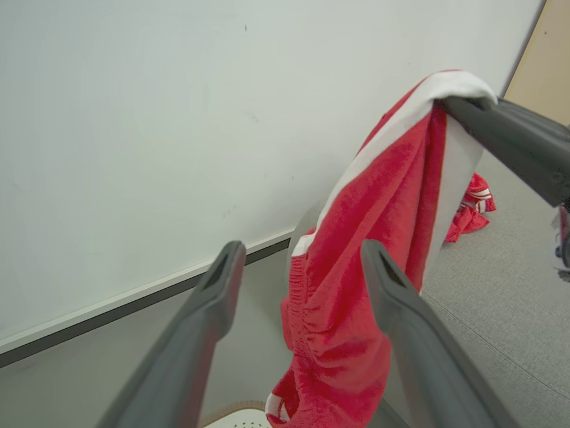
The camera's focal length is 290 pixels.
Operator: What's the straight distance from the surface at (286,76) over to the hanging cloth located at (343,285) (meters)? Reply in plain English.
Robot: Looks like 0.605 meters.
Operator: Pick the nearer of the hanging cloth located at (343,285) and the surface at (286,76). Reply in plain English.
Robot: Closer: the hanging cloth located at (343,285)
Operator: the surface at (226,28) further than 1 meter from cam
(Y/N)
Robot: N
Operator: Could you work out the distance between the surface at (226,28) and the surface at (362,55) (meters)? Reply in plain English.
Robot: I'd say 0.382 meters.
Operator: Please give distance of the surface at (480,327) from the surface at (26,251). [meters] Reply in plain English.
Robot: 0.742 meters or so.
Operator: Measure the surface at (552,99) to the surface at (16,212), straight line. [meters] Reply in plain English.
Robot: ~1.815 meters
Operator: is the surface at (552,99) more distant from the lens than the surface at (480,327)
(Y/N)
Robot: Y
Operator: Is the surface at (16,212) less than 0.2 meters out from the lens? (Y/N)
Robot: N
